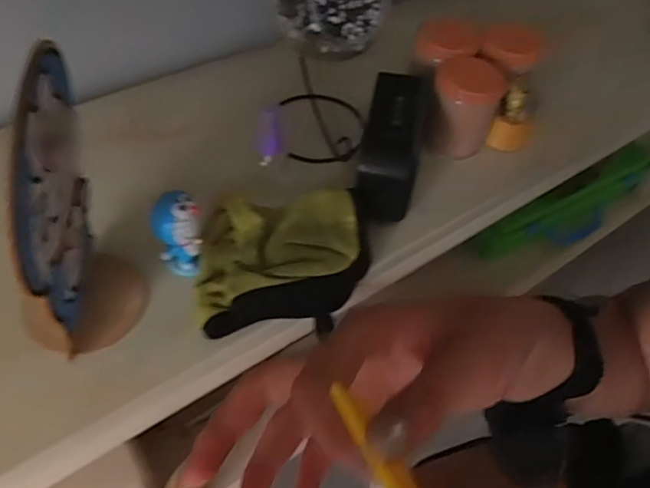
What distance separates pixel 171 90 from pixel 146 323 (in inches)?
10.58

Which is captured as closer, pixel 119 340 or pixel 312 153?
pixel 119 340

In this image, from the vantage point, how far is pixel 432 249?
50.6cm

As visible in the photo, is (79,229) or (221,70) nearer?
(79,229)

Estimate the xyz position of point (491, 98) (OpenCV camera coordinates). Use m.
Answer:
(0.156, -0.136, 0.511)

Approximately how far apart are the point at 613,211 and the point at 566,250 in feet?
0.462

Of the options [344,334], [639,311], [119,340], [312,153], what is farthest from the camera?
[312,153]

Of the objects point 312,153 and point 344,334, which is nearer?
point 344,334

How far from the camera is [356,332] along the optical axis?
215mm

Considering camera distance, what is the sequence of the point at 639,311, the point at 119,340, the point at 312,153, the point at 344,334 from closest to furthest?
the point at 344,334
the point at 639,311
the point at 119,340
the point at 312,153

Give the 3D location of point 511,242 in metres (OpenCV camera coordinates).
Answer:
(0.304, -0.002, 0.887)

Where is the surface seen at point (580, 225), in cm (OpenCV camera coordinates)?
(46.2, -3.3, 98.3)

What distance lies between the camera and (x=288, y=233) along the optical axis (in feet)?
1.377

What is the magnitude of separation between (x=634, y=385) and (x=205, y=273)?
31.5 centimetres

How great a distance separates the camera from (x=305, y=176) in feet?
1.727

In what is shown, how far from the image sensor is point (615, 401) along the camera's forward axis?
0.370m

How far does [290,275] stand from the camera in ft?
1.304

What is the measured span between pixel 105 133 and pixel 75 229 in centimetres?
14.0

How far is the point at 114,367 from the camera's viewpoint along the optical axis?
386 millimetres

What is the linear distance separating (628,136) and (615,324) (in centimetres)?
40.7

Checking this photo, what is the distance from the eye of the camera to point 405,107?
0.474 metres

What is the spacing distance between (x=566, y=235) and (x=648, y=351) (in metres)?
0.654

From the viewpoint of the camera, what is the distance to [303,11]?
1.480ft
